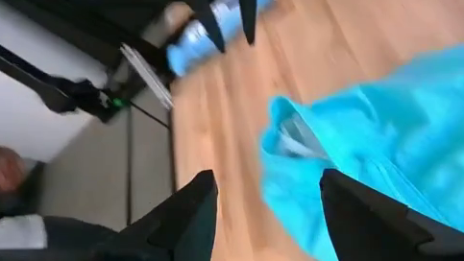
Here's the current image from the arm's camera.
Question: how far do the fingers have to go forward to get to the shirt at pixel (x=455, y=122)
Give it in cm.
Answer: about 15.1 centimeters

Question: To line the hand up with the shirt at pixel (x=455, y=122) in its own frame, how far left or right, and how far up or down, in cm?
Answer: 16.8 centimeters to the right, then 2.8 centimeters down

